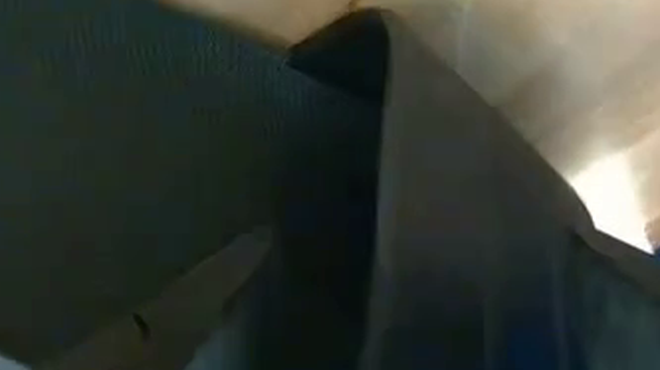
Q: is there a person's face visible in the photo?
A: no, there's no face in view.
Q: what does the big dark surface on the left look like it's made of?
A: maybe textured fabric or mesh
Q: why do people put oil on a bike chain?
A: it cuts down friction and helps keep the chain from wearing out or rusting.
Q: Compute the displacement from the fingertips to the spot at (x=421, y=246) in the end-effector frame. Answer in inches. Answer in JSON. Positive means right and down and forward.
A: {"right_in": -0.2, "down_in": -0.3, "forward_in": -0.4}
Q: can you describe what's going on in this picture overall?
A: it's a dim, blurry close-up filled mostly by dark and greyish shapes, with a tall grey one rising to a peak near the middle. the background at the top is pale and beige, and there's a bright white patch on the right. it's hard to tell exactly what the objects are.
